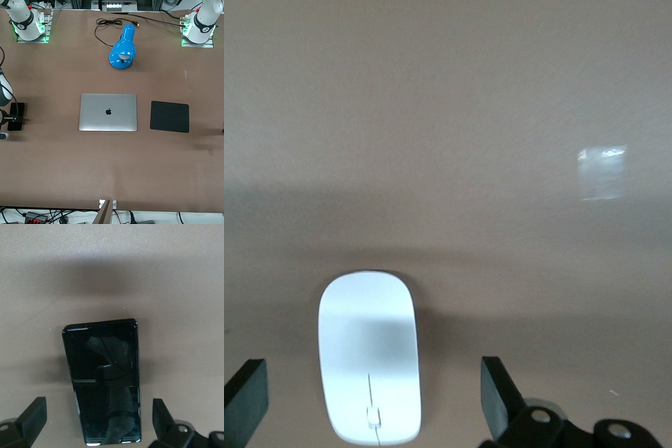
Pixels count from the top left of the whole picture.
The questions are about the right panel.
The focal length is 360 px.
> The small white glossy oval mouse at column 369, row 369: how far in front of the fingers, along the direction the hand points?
Approx. 6.4 centimetres.
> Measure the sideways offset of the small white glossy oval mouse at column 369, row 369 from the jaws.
Looks like 0.8 centimetres left.
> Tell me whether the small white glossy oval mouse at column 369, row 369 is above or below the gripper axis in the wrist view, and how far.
Approximately 3.4 centimetres down.
